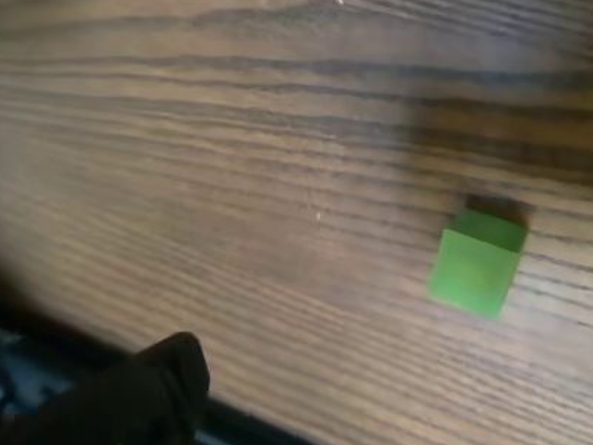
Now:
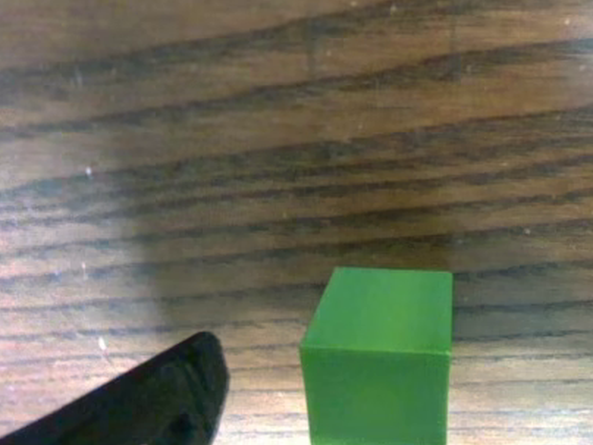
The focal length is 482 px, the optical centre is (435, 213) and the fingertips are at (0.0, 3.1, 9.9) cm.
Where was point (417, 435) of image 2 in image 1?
[488, 298]
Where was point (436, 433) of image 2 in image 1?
[498, 301]
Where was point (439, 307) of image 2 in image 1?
[518, 238]
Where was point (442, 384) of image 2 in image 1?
[509, 276]
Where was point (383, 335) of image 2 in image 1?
[486, 237]
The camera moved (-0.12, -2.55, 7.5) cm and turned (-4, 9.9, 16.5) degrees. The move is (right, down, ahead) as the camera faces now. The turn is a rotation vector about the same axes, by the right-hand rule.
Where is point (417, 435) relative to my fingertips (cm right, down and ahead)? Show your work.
Same point in image 1: (488, 298)
Lens distortion: small
Corrected for the turn = (488, 298) rotated by (4, -9.9, -16.5) degrees = (422, 257)
Disparity in y = 257 - 435 = -178 px
Pixels from centre = 257 - 213 = 44 px
Depth = (focal length * move down - pixels from centre * move ahead) / disparity = (482 * (-2.55) - 44 * 7.5) / (-178) = (-1229.1 - 330) / (-178) = -1559.1 / (-178) = 8.8 cm
Right of the camera = (x - centre x) * depth / focal length = (417 - 435) * 8.8 / 482 = -0.3 cm
Down from the camera = (y - centre y) * depth / focal length = (435 - 213) * 8.8 / 482 = 4.1 cm
From the fingertips = (right, down, depth) - fingertips = (-0.3, 4.1, 8.8) - (0.0, 3.1, 9.9) = (-0.3, 1.0, -1.1) cm
Between the fingers? yes
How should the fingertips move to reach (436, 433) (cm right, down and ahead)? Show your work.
Same point in image 1: (498, 301)
Lens distortion: small
Corrected for the turn = (498, 301) rotated by (4, -9.9, -16.5) degrees = (432, 257)
Disparity in y = 257 - 433 = -176 px
Pixels from centre = 257 - 213 = 44 px
Depth = (focal length * move down - pixels from centre * move ahead) / disparity = (482 * (-2.55) - 44 * 7.5) / (-176) = (-1229.1 - 330) / (-176) = -1559.1 / (-176) = 8.9 cm
Right of the camera = (x - centre x) * depth / focal length = (436 - 435) * 8.9 / 482 = 0.0 cm
Down from the camera = (y - centre y) * depth / focal length = (433 - 213) * 8.9 / 482 = 4.1 cm
From the fingertips = (right, down, depth) - fingertips = (0.0, 4.1, 8.9) - (0.0, 3.1, 9.9) = (0.0, 1.0, -1.0) cm
Between the fingers? yes
